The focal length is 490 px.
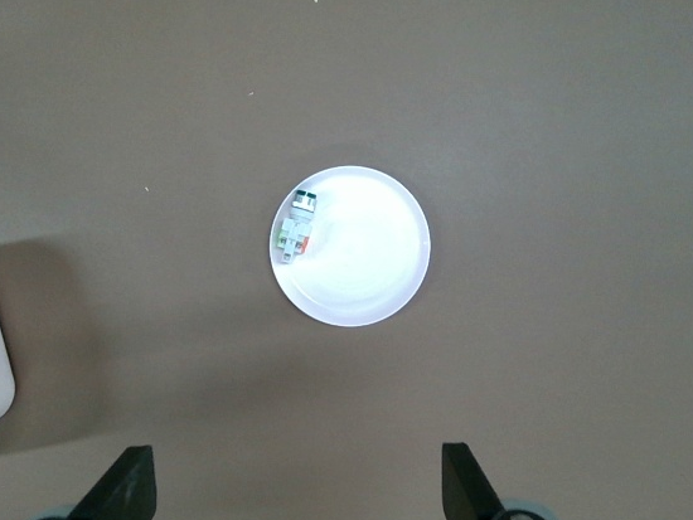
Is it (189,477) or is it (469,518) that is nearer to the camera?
(469,518)

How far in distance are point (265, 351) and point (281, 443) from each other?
11.8 cm

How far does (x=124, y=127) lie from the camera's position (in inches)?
22.47

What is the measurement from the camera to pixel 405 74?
566 millimetres

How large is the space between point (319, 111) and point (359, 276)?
0.20 m

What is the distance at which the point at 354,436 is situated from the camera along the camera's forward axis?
0.59m

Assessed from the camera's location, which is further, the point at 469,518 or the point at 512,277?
the point at 512,277

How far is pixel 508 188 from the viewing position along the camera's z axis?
22.61 inches

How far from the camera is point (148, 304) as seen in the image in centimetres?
58.4

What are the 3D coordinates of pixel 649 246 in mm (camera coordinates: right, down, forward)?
(354, -16, 578)

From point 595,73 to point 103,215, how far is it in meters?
0.60

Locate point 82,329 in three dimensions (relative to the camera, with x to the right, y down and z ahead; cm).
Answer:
(-32.6, 8.6, 58.6)

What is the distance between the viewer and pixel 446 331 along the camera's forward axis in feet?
1.92

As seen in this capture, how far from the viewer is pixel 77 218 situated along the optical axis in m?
0.58

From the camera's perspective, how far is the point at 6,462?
23.49 inches

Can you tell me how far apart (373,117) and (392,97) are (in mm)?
31

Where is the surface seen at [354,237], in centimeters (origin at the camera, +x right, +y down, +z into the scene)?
(0.9, -2.6, 57.6)

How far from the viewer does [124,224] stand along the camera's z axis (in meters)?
0.58

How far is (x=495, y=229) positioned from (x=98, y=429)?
0.55 m

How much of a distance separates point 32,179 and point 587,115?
65.9cm

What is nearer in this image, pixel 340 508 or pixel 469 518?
pixel 469 518
